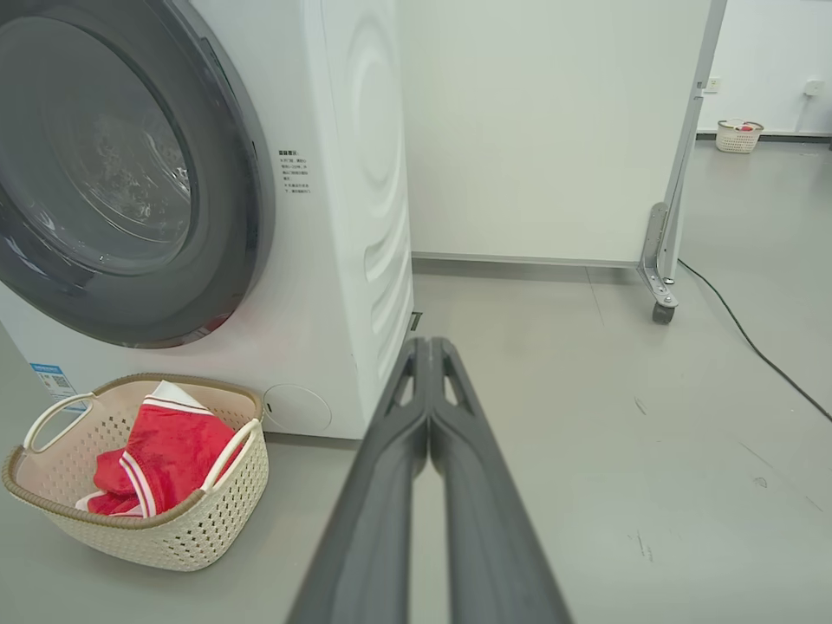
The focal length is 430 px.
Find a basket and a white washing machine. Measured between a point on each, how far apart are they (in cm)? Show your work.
Basket: pixel (178, 540), depth ≈ 46.7 cm
White washing machine: pixel (155, 139), depth ≈ 46.0 cm
Difference in the image plane ≈ 44.4 cm
Depth difference = 46.7 − 46.0 = 0.7 cm
Total distance = √(difference in the image plane² + depth difference²) = √(44.4² + 0.7²) = 44.4 cm
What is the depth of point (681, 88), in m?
0.798
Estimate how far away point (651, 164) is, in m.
0.888
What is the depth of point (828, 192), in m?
1.676
